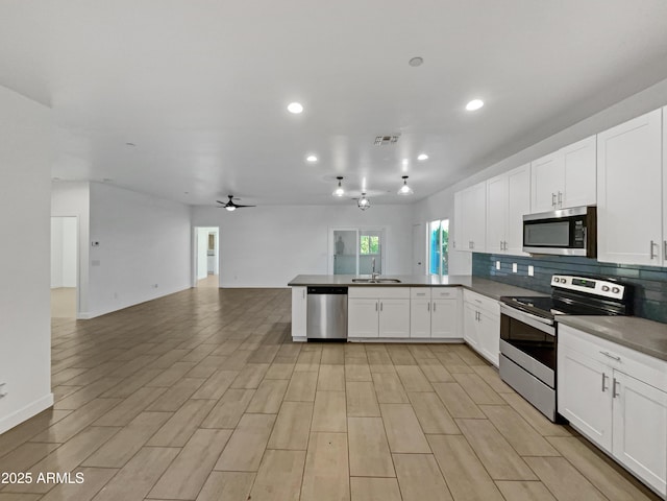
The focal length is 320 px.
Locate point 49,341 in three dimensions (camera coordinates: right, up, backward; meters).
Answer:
(-2.51, -0.81, -2.82)

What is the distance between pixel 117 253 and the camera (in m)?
6.82

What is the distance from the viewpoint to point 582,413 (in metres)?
2.26

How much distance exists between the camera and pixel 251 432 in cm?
242

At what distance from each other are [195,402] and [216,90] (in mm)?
2670

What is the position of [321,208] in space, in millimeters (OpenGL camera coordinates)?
(-374, 1319, -9992)

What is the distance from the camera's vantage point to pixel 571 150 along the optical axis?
2.73m

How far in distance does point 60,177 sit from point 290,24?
241 inches

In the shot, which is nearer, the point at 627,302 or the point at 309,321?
the point at 627,302

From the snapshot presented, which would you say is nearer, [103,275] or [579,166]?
[579,166]

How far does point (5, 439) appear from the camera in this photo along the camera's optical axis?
92.3 inches

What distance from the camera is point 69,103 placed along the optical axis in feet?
9.02

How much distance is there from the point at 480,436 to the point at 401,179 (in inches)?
174

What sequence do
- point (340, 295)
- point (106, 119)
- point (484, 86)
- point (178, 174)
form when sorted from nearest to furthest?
point (484, 86) < point (106, 119) < point (340, 295) < point (178, 174)

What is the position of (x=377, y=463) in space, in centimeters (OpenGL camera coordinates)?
(29, -138, -208)

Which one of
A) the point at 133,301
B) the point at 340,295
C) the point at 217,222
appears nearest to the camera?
the point at 340,295

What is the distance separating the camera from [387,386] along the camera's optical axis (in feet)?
10.6

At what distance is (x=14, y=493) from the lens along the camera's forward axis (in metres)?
1.85

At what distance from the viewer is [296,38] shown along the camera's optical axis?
186 centimetres

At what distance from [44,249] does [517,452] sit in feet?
13.5

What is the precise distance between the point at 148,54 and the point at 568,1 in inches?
93.6

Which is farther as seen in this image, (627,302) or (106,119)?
(106,119)

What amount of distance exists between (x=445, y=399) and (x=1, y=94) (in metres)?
4.44
